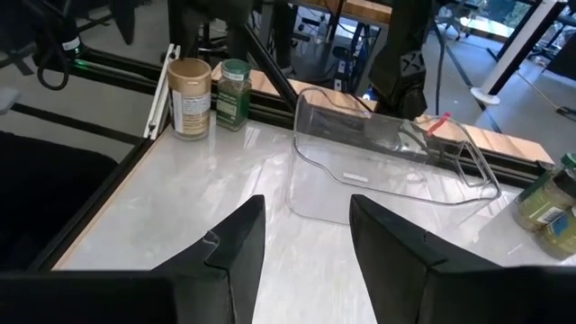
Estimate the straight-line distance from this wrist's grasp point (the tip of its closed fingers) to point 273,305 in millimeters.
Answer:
238

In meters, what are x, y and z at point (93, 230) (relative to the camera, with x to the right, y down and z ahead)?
(-0.219, 0.078, 0.327)

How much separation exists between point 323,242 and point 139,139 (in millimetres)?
333

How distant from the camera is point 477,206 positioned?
47.8cm

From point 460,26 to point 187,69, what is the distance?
4603 millimetres

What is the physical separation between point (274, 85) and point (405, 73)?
0.202 meters

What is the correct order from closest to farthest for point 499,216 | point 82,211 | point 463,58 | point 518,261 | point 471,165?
point 82,211 → point 518,261 → point 499,216 → point 471,165 → point 463,58

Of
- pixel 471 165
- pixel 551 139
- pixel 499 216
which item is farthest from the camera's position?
pixel 551 139

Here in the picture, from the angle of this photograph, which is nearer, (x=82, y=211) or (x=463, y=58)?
(x=82, y=211)

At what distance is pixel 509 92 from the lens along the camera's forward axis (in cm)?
311.1

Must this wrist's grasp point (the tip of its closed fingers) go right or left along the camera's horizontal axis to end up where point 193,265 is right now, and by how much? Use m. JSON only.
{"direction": "left", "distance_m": 0.030}

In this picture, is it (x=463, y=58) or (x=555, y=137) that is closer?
(x=555, y=137)

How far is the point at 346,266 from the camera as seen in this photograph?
13.92 inches

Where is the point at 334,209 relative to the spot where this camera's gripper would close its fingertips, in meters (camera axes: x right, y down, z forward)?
(0.056, 0.050, 0.307)

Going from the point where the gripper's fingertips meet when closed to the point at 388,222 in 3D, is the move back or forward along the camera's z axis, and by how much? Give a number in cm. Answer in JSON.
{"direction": "back", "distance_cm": 2.8}

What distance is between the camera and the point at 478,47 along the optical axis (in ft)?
13.431

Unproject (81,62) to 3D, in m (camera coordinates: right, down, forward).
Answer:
(-0.384, -0.184, 0.541)

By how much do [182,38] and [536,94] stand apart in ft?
13.276

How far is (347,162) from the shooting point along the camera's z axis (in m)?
0.497

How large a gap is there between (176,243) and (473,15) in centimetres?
480.0

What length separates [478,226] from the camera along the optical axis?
1.461 feet

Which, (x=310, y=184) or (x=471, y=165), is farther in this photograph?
(x=471, y=165)

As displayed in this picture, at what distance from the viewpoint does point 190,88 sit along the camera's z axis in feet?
1.289

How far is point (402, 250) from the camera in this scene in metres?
0.069

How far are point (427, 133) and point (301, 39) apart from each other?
8.380ft

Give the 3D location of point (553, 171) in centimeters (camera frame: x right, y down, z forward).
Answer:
(39.5, 1.5, 43.0)

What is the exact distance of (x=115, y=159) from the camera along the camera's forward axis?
455 millimetres
